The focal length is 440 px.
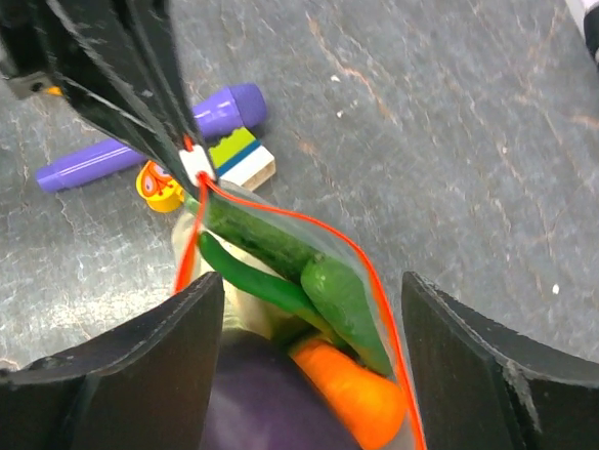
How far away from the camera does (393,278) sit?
1.406 feet

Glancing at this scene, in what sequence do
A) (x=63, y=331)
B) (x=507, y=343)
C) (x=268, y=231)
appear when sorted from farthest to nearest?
(x=63, y=331)
(x=268, y=231)
(x=507, y=343)

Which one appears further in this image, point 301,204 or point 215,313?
point 301,204

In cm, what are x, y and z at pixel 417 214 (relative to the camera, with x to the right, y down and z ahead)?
(12.2, -1.1, 45.1)

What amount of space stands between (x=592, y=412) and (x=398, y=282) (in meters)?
0.387

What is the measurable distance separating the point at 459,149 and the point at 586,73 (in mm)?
199

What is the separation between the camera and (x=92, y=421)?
63 mm

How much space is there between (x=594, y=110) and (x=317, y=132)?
1.061 feet

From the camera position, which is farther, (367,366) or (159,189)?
(159,189)

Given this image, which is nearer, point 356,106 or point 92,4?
point 92,4

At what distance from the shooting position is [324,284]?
23.2 cm

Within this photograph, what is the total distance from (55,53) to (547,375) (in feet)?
0.684

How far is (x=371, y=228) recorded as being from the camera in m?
0.446

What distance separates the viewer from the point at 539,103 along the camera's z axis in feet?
1.635

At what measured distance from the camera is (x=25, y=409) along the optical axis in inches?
1.95

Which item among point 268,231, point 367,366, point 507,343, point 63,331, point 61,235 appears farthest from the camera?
point 61,235

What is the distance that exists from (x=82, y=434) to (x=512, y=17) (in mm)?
632

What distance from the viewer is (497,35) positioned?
53.1cm

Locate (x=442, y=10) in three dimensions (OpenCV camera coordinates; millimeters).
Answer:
(178, -266, 542)

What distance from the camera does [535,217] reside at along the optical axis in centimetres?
45.1

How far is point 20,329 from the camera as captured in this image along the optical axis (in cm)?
41.0

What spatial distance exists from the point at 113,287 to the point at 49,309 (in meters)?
0.059

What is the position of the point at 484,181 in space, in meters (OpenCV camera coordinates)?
(0.198, -0.046, 0.464)
